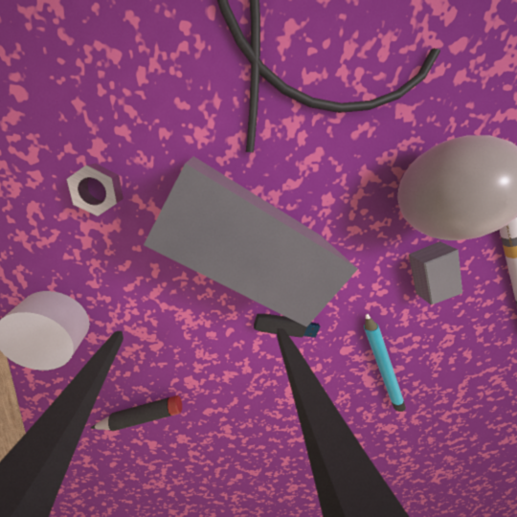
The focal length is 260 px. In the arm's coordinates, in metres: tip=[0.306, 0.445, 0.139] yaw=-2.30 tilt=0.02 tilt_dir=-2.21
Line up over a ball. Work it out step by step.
Ball: pixel (466, 188)
Going straight down, the gripper lands at: (204, 264)
Offset right in the picture ≈ 0.129 m
Offset up in the picture ≈ 0.063 m
Picture right, in the arm's axes = (cos(yaw), sin(yaw)) = (cos(-2.30), sin(-2.30)) = (-0.666, -0.746)
Picture up, in the arm's axes = (-sin(yaw), cos(yaw)) = (0.746, -0.666)
Move = offset right · picture right + offset up · picture up = 0.129 · (-0.666, -0.746) + 0.063 · (0.746, -0.666) = (-0.039, -0.138) m
Target = tip + move = (0.306, 0.445) + (-0.039, -0.138) = (0.267, 0.307) m
Distance to move = √((-0.039)² + (-0.138)²) = 0.143 m
Already lined up (within 0.02 m)? 0.143 ≥ 0.02, so no
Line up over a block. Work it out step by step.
Block: pixel (247, 244)
Going straight down, the gripper lands at: (204, 264)
Offset right in the picture ≈ 0.024 m
Offset up in the picture ≈ 0.036 m
Picture right, in the arm's axes = (cos(yaw), sin(yaw)) = (cos(-2.30), sin(-2.30)) = (-0.666, -0.746)
Picture up, in the arm's axes = (-sin(yaw), cos(yaw)) = (0.746, -0.666)
Move = offset right · picture right + offset up · picture up = 0.024 · (-0.666, -0.746) + 0.036 · (0.746, -0.666) = (0.011, -0.042) m
Target = tip + move = (0.306, 0.445) + (0.011, -0.042) = (0.317, 0.403) m
Distance to move = √(0.011² + (-0.042)²) = 0.043 m
Already lined up (within 0.02 m)? 0.043 ≥ 0.02, so no
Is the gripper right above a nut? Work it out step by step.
Nut: pixel (84, 193)
Going straight down, the gripper lands at: (204, 264)
Offset right in the picture ≈ -0.072 m
Offset up in the picture ≈ 0.054 m
Picture right, in the arm's axes = (cos(yaw), sin(yaw)) = (cos(-2.30), sin(-2.30)) = (-0.666, -0.746)
Picture up, in the arm's axes = (-sin(yaw), cos(yaw)) = (0.746, -0.666)
Move = offset right · picture right + offset up · picture up = -0.072 · (-0.666, -0.746) + 0.054 · (0.746, -0.666) = (0.088, 0.018) m
Target = tip + move = (0.306, 0.445) + (0.088, 0.018) = (0.394, 0.463) m
Distance to move = √(0.088² + 0.018²) = 0.090 m
Lined up (within 0.02 m)? 0.090 ≥ 0.02, so no
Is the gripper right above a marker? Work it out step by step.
Marker: pixel (141, 414)
Going straight down, the gripper lands at: (204, 264)
Offset right in the picture ≈ -0.063 m
Offset up in the picture ≈ -0.144 m
Picture right, in the arm's axes = (cos(yaw), sin(yaw)) = (cos(-2.30), sin(-2.30)) = (-0.666, -0.746)
Picture up, in the arm's axes = (-sin(yaw), cos(yaw)) = (0.746, -0.666)
Move = offset right · picture right + offset up · picture up = -0.063 · (-0.666, -0.746) + (-0.144) · (0.746, -0.666) = (-0.065, 0.143) m
Target = tip + move = (0.306, 0.445) + (-0.065, 0.143) = (0.241, 0.588) m
Distance to move = √((-0.065)² + 0.143²) = 0.157 m
Lined up (within 0.02 m)? 0.157 ≥ 0.02, so no
